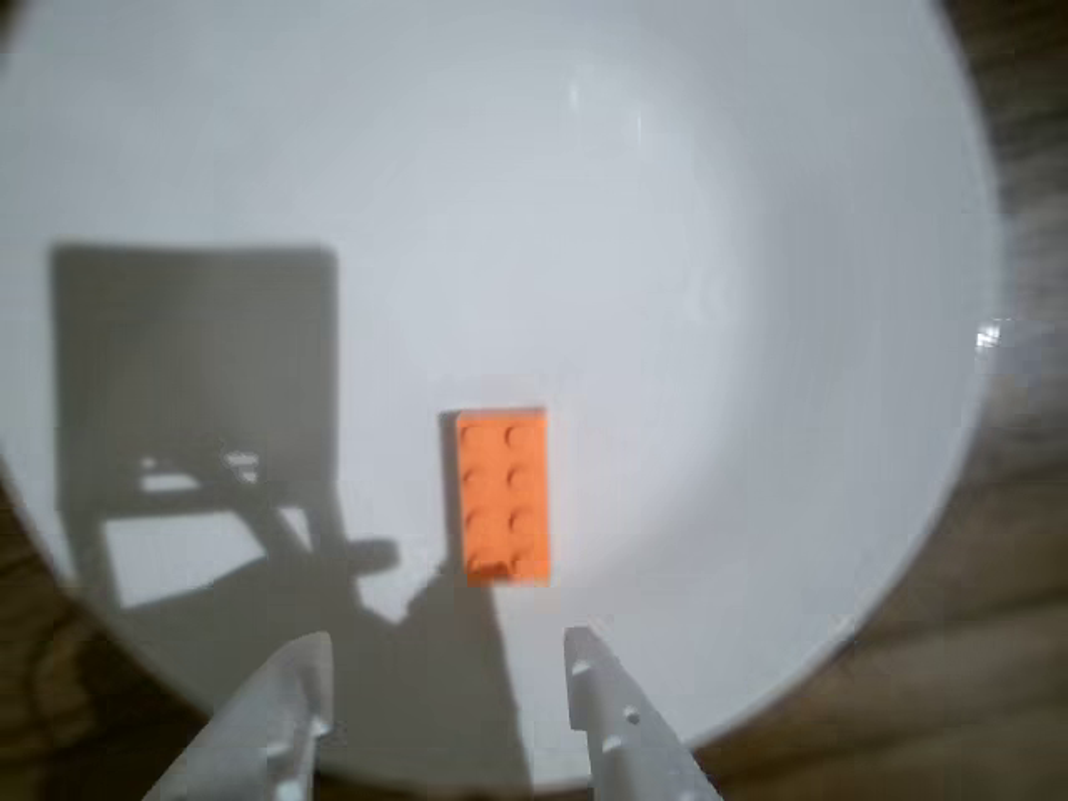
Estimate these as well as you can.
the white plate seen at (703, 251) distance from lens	0.121 m
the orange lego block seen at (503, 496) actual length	0.035 m
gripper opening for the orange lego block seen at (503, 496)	0.018 m
